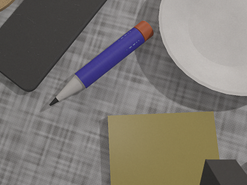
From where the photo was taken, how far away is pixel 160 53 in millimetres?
273

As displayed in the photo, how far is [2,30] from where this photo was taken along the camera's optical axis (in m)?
0.263

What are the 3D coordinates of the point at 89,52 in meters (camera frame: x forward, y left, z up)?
(0.270, 0.035, 0.041)

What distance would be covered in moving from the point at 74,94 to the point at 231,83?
144 mm

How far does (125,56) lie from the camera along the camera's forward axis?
0.260 meters

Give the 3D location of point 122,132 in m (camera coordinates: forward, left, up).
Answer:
(0.249, 0.001, -0.037)

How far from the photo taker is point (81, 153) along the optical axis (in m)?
0.251

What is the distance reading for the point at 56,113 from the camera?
0.257 meters

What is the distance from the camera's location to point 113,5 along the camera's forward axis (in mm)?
281

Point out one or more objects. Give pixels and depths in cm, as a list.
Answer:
- phone (46, 26): 26.5 cm
- marker (106, 60): 25.1 cm
- plate (233, 30): 27.6 cm
- tile (160, 158): 24.6 cm

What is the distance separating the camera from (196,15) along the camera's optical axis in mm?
278

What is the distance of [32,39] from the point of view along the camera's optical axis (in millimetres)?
262

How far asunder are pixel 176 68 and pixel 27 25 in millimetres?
157
